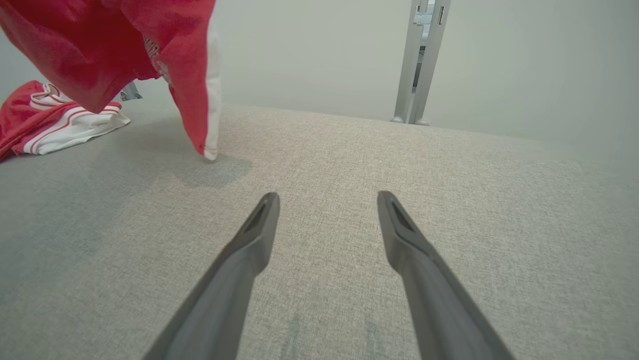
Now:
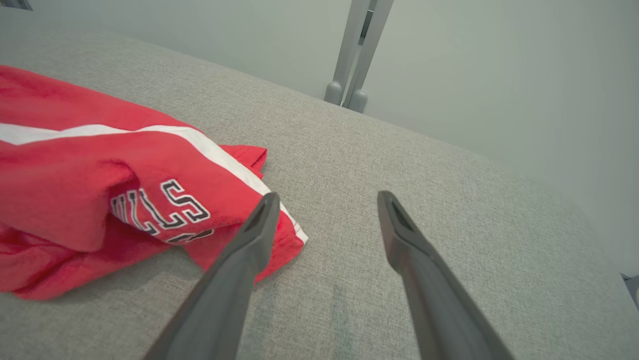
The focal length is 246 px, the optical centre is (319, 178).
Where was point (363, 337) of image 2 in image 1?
[532, 280]
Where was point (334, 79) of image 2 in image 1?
[395, 115]
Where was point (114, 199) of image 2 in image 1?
moved
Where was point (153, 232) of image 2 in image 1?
moved
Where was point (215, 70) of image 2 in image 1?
[314, 113]
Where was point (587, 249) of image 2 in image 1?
out of view
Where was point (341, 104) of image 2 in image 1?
hidden
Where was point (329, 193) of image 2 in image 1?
[448, 179]
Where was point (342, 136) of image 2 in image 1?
[437, 140]
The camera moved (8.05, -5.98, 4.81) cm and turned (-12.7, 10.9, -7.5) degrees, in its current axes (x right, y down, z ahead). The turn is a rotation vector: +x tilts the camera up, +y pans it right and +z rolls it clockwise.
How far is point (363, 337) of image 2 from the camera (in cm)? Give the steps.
In image 1: (532, 280)
Lens distortion: too large to triangulate
Estimated depth ≈ 16.7 cm
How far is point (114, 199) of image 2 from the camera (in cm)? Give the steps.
In image 1: it moved, so can't triangulate
Estimated depth ≈ 11.0 cm
